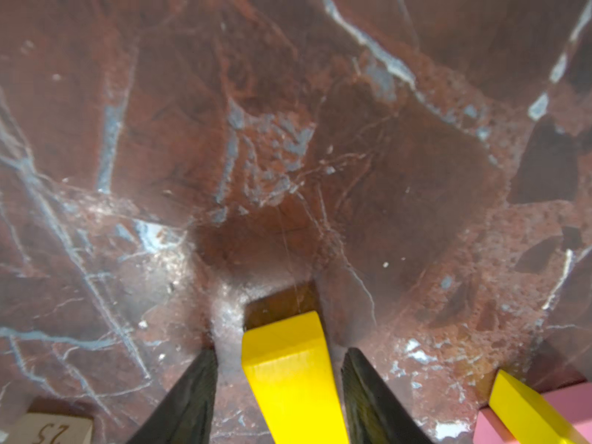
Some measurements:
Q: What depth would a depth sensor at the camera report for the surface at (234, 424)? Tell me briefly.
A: 11.2 centimeters or so.
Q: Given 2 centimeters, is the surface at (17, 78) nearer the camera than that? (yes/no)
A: No
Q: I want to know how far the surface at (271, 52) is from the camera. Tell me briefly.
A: It's roughly 6.1 centimeters from the lens.
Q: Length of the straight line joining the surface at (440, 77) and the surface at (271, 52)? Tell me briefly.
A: I'd say 4.6 centimeters.
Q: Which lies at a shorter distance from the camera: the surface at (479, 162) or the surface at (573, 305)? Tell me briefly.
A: The surface at (479, 162) is in front.
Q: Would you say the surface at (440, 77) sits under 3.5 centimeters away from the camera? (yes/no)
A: No
